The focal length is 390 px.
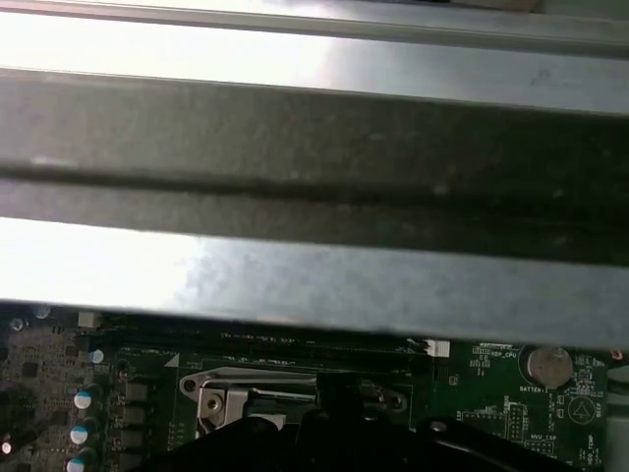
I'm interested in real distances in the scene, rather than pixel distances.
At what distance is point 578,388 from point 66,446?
0.235m

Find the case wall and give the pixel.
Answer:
[315,129]

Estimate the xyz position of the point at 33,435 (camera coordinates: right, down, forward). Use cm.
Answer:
(-12.6, 8.8, 17.5)

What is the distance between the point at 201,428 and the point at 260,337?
48mm

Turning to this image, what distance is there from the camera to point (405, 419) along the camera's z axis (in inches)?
6.91

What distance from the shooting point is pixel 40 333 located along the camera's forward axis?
0.179 meters

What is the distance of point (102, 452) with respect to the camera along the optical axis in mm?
176

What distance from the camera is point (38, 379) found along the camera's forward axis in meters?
0.178

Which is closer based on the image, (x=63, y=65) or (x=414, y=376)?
(x=414, y=376)

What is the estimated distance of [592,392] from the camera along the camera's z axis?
17.6 cm

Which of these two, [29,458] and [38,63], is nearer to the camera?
[29,458]

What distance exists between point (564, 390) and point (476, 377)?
0.135 feet

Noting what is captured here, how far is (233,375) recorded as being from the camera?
176 mm

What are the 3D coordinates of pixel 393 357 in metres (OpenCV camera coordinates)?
(0.036, 0.052, 0.174)

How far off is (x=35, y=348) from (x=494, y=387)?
212 millimetres

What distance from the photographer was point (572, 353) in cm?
17.7

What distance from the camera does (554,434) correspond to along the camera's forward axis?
6.91 inches
